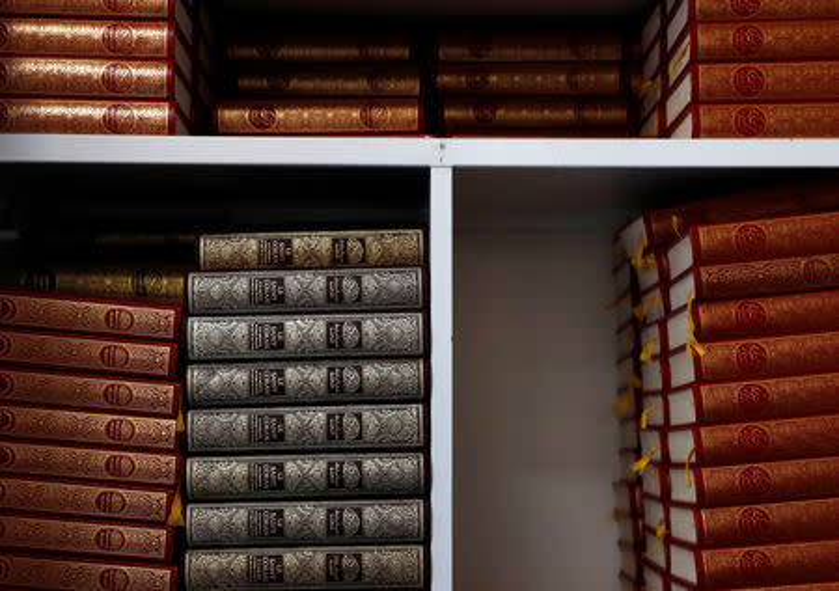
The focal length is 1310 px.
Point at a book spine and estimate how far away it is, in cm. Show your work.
Location: (304, 476)
Edge pixels: (187, 478), (426, 474)
Apparent size = √((426 − 187)² + (478 − 474)²) = 239 px
Actual size ≈ 24.9 cm
Distance = focal length × actual size ÷ apparent size = 1310 × 24.9 ÷ 239 = 136.5 cm
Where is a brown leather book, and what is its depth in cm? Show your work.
Location: (319, 116)
Edge pixels: (215, 116), (422, 116)
Apparent size = 422 − 215 = 207 px
Actual size ≈ 23.1 cm
Distance = focal length × actual size ÷ apparent size = 1310 × 23.1 ÷ 207 = 146.2 cm
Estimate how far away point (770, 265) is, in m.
1.408
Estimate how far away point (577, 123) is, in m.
1.567
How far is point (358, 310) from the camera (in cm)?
139.3
